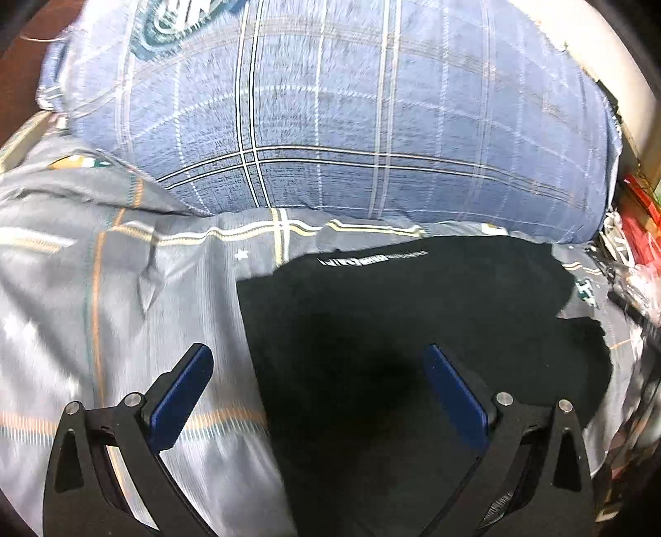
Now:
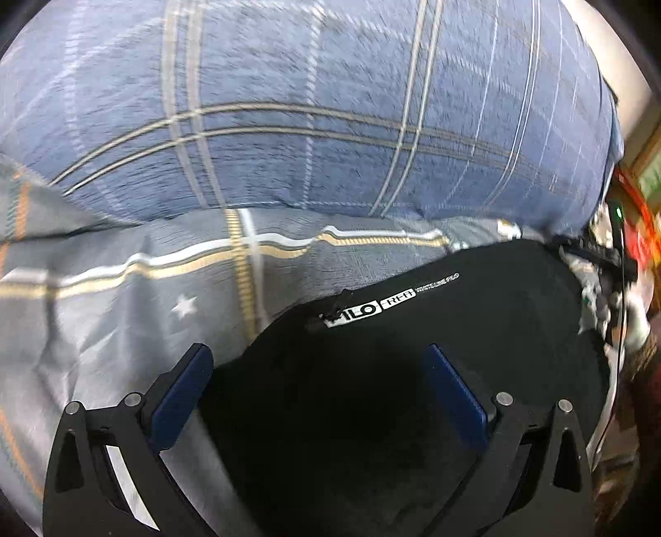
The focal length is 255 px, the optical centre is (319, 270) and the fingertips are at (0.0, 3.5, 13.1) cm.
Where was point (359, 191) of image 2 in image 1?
[355, 198]
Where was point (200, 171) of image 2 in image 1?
[256, 182]
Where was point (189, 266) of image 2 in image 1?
[246, 235]
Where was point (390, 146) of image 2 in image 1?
[370, 167]
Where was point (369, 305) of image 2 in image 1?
[351, 260]
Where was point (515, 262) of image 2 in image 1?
[490, 250]
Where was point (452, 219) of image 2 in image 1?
[437, 222]
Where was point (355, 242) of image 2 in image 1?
[352, 230]
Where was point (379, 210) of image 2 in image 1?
[374, 213]
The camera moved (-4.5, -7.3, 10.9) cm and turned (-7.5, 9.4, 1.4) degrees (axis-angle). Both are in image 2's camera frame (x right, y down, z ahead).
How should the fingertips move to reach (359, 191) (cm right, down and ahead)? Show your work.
In image 1: (355, 198)
Lens distortion: small
Corrected for the turn = (355, 198) rotated by (7.5, -9.4, -1.4) degrees = (311, 161)
Shift in x = 311 - 359 = -48 px
Pixels from centre = 311 - 319 = -8 px
Depth = (focal length × move right - pixels from centre × move ahead) / shift = (255 × (-4.5) - (-8) × 10.9) / (-48) = (-1147.5 - (-87.2)) / (-48) = -1060.3 / (-48) = 22.1 cm
Right of the camera ≈ 3.6 cm
Down from the camera ≈ -7.2 cm
From the fingertips = (right, down, depth) - fingertips = (3.6, -7.2, 22.1) - (0.0, 3.5, 13.1) = (3.6, -10.7, 9.0) cm
Between the fingers? no
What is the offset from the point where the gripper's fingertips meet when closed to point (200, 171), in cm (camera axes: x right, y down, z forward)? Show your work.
In image 1: (256, 182)
Lens distortion: too large to triangulate
Depth ≈ 16.6 cm
Right of the camera ≈ -9.0 cm
Down from the camera ≈ -7.5 cm
From the fingertips = (right, down, depth) - fingertips = (-9.0, -7.5, 16.6) - (0.0, 3.5, 13.1) = (-9.0, -11.0, 3.5) cm
Between the fingers? no
